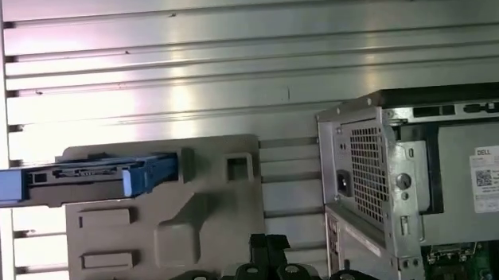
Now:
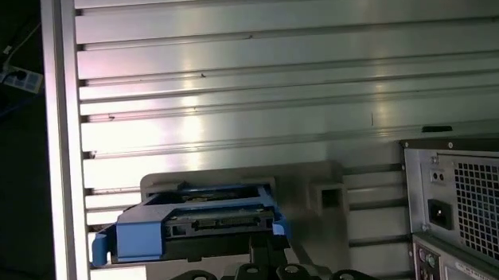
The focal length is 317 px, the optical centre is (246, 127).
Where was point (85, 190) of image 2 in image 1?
[11, 162]
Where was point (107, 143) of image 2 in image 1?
[33, 117]
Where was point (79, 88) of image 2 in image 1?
[5, 64]
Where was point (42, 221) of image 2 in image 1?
hidden
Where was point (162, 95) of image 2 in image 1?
[88, 71]
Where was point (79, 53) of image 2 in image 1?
[5, 30]
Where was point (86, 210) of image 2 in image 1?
hidden
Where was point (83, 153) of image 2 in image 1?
[9, 126]
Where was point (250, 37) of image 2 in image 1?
[173, 15]
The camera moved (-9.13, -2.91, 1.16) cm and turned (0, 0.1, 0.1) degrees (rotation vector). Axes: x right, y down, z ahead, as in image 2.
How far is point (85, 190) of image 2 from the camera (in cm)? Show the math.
Match in image 1: (11, 162)
Lens distortion: small
Corrected for the turn = (11, 162) rotated by (0, -0.1, -0.1) degrees = (10, 162)
Parallax in x = 10 - 85 = -75 px
Pixels from centre = 10 - 246 = -236 px
Depth = (focal length · move right - pixels from centre · move ahead) / parallax = (317 · (-9.13) - (-236) · 1.16) / (-75) = (-2894.21 - (-273.76)) / (-75) = -2620.45 / (-75) = 34.9 cm
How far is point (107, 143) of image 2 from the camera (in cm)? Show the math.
Match in image 1: (33, 117)
Lens distortion: small
Corrected for the turn = (33, 117) rotated by (0, -0.1, -0.1) degrees = (32, 117)
Parallax in x = 32 - 107 = -75 px
Pixels from centre = 32 - 246 = -214 px
Depth = (focal length · move right - pixels from centre · move ahead) / parallax = (317 · (-9.13) - (-214) · 1.16) / (-75) = (-2894.21 - (-248.24)) / (-75) = -2645.97 / (-75) = 35.3 cm
